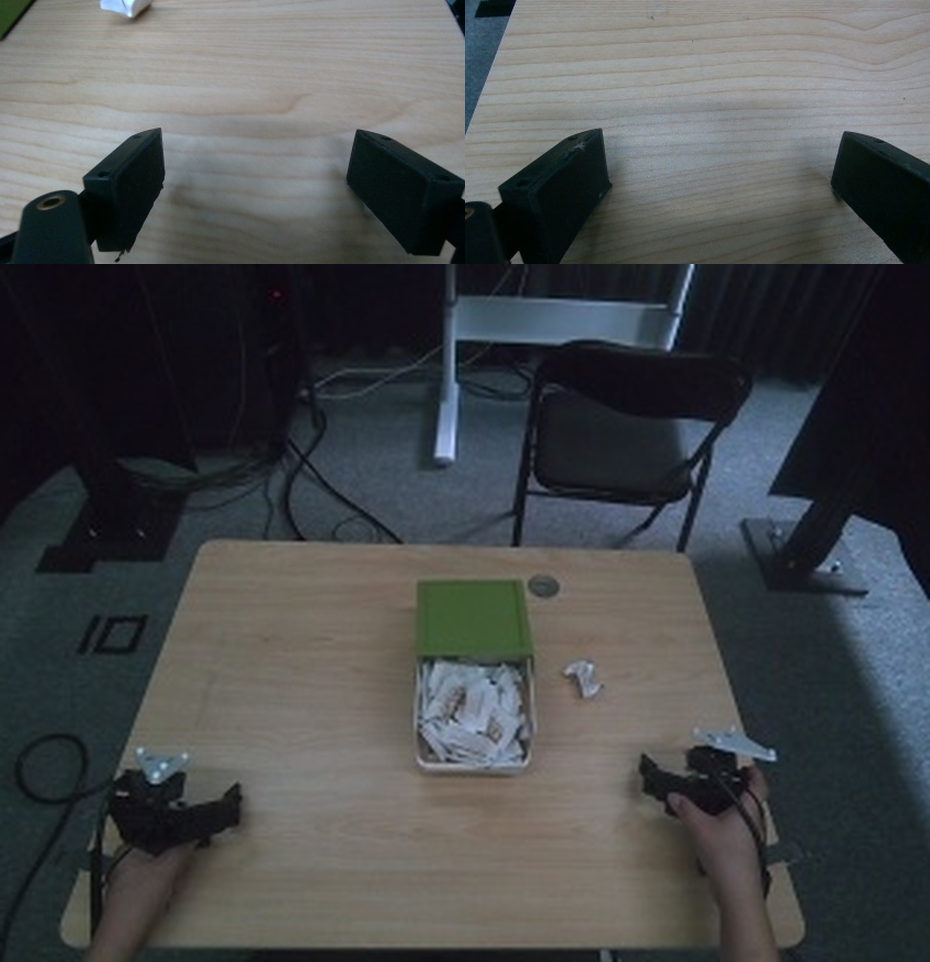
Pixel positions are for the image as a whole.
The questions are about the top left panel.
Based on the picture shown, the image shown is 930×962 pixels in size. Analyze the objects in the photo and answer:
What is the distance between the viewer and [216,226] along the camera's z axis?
9.8 centimetres

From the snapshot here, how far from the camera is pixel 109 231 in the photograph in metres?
0.06

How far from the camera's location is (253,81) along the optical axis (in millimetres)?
134

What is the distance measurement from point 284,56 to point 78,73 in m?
0.13

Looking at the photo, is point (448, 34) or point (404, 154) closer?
point (404, 154)

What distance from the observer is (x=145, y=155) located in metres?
0.08

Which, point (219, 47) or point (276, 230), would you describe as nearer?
point (276, 230)

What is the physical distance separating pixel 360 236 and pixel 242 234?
0.05 meters

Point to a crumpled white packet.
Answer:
(125,8)

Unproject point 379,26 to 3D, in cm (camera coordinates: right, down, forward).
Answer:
(9.3, -6.6, 14.8)

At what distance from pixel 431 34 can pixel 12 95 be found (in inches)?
10.04

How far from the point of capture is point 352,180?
0.10 meters

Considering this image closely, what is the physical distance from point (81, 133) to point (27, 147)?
1.11 inches

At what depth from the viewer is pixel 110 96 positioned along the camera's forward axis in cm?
13.7

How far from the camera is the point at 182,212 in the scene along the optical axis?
0.333ft

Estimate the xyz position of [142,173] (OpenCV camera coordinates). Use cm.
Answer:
(-2.8, 1.3, 7.6)

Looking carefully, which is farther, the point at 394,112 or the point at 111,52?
the point at 111,52

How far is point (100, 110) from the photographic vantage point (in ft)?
0.43
